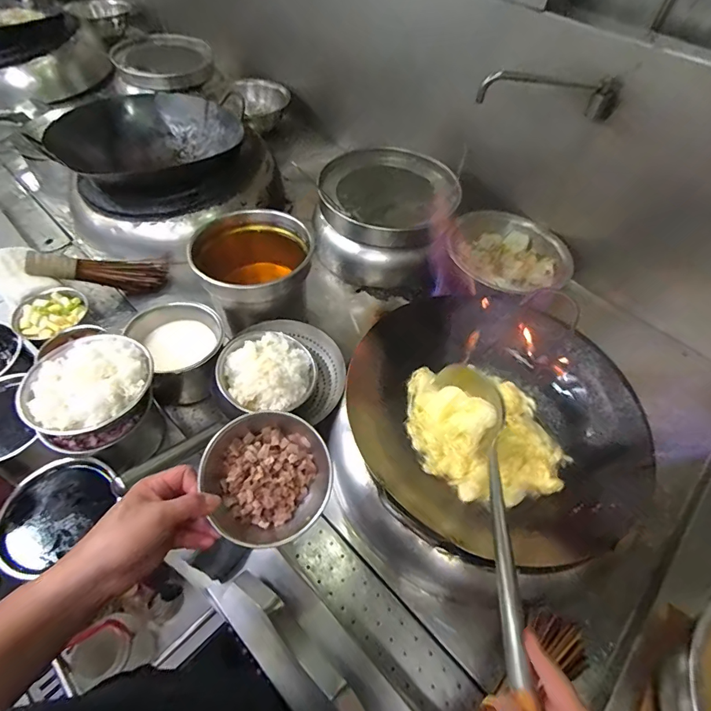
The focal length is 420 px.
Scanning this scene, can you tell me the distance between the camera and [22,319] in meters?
0.778

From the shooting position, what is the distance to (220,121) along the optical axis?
1.184 metres

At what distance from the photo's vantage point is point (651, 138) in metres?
0.875

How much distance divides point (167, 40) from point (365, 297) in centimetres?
125.3

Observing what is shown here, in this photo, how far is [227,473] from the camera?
472mm

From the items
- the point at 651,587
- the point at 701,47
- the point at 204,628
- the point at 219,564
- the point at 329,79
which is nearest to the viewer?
the point at 219,564

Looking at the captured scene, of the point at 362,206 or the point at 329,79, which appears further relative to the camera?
the point at 329,79

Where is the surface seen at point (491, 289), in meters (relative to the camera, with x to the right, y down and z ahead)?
(0.284, -0.139, 0.882)

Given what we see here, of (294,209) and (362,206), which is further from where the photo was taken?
(294,209)

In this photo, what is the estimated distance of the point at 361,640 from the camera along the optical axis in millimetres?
604

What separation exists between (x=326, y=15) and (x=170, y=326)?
1.175 m

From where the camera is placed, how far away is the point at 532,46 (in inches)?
33.83

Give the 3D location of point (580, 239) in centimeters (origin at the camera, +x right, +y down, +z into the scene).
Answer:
(56.3, -28.9, 105.6)

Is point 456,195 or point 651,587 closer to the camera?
point 651,587

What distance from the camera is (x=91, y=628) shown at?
1.081 metres

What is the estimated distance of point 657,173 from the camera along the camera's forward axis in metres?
0.909

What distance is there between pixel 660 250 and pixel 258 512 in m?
1.051

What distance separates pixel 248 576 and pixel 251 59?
1958 mm

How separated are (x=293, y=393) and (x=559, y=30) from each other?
873 mm

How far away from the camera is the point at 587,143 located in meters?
0.919

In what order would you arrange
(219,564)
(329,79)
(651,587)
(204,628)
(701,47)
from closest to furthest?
(219,564)
(651,587)
(701,47)
(204,628)
(329,79)

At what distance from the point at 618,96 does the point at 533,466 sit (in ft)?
2.467

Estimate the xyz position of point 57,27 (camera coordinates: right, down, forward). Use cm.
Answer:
(-107.7, -118.5, 152.6)
